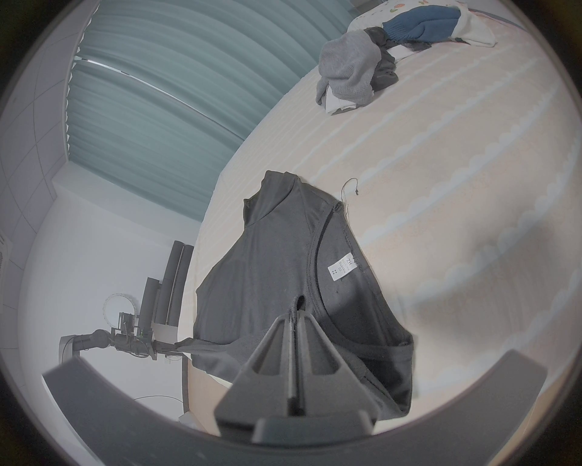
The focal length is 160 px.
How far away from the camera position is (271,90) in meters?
1.065

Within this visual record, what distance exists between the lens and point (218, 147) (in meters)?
1.483

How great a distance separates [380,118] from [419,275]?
0.252 meters

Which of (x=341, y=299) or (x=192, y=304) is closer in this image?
(x=341, y=299)

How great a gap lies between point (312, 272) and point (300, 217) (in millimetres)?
97

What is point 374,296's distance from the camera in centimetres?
13.5

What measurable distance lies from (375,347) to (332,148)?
0.303 m

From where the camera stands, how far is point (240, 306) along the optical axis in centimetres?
29.1

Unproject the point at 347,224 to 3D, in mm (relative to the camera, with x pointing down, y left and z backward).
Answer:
(-12, -72, -192)

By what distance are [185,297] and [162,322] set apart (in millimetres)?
1479

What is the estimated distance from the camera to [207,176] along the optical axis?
1.788 m

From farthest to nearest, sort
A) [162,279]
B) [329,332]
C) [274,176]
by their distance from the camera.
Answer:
[162,279] → [274,176] → [329,332]

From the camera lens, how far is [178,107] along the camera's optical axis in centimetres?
105.7

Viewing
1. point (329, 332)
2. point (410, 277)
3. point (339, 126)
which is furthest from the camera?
point (339, 126)

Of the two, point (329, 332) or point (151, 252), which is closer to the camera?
point (329, 332)

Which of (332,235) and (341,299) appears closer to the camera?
(341,299)

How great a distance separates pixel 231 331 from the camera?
0.926ft

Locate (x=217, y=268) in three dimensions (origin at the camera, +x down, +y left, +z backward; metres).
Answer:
(0.109, 0.227, -0.454)

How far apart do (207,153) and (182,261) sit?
1.525m

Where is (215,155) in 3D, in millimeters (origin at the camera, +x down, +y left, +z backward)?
(-880, 844, -1558)

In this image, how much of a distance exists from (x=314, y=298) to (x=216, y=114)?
5.734 feet

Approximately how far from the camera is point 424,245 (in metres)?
0.119

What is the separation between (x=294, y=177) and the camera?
0.302 metres
